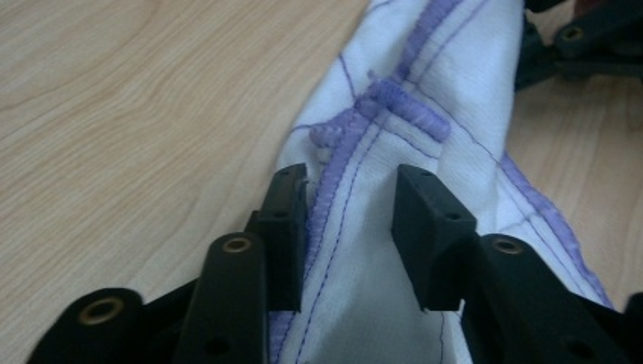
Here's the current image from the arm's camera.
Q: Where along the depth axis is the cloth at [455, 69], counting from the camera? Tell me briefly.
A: About 124 millimeters from the camera.
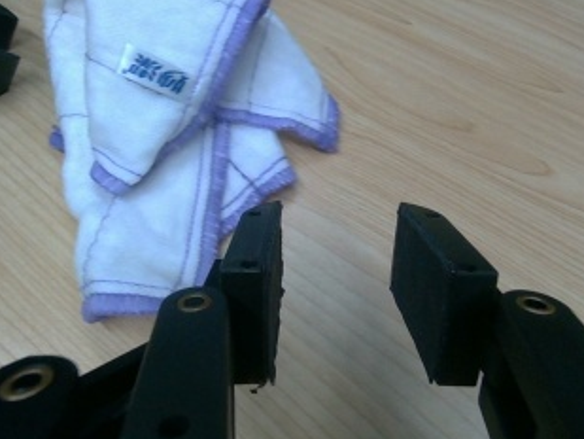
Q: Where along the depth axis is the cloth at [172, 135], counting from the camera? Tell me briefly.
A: About 168 millimeters from the camera.
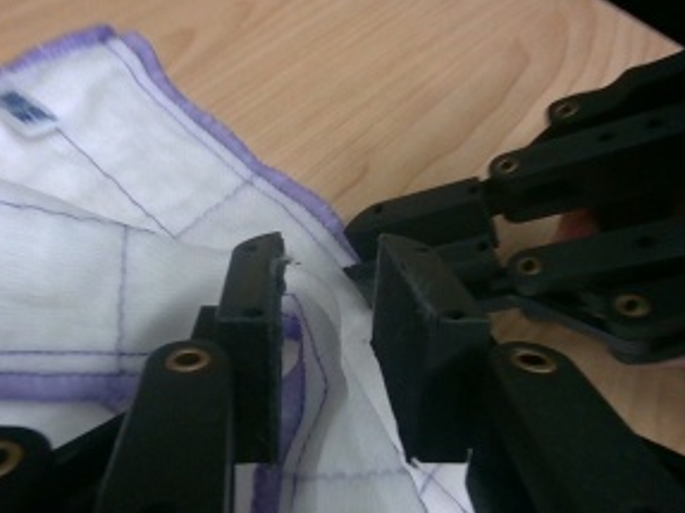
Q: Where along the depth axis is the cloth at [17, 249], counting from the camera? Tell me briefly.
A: About 112 millimeters from the camera.
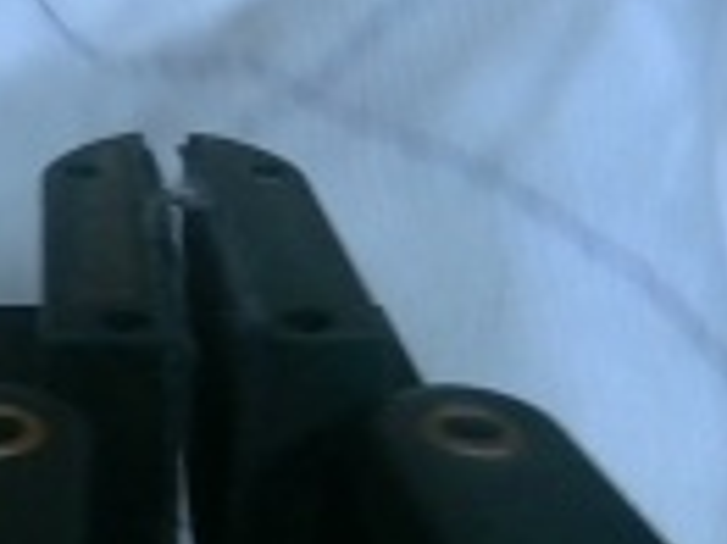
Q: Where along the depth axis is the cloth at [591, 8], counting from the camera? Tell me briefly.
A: About 184 millimeters from the camera.
